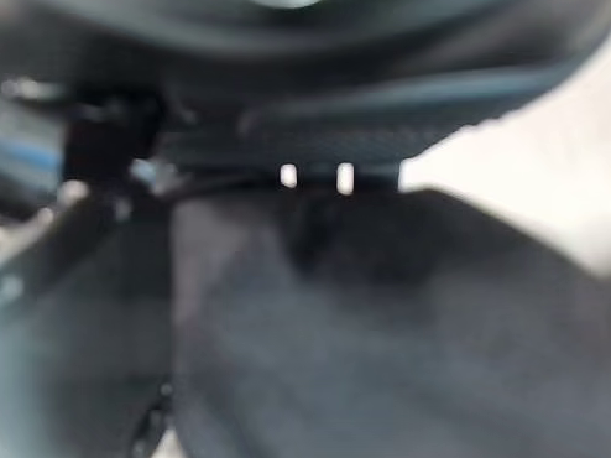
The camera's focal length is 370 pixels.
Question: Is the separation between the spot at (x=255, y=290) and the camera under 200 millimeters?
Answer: Yes

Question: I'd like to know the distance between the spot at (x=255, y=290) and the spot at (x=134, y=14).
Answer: 65 millimeters

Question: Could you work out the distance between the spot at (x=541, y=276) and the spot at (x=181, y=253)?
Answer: 91 millimeters

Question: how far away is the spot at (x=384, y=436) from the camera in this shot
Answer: 77 millimeters

